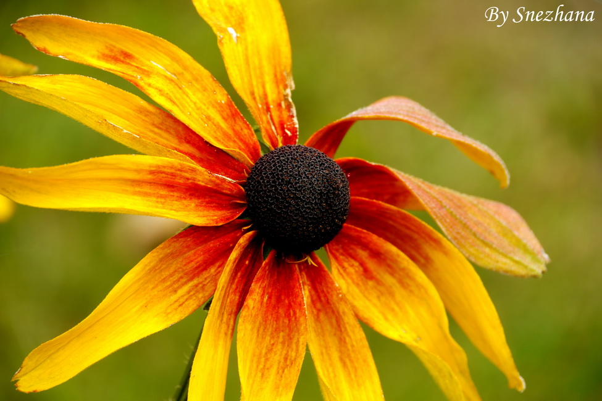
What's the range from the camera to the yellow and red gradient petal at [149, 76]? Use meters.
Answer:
The yellow and red gradient petal at [149, 76] sits about 0.158 m away.
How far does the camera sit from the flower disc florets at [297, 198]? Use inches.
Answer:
About 6.2 in.
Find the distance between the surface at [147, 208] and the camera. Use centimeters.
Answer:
Around 14.8 cm.
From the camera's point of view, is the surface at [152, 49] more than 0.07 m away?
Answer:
Yes
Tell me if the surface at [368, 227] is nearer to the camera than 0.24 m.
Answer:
Yes
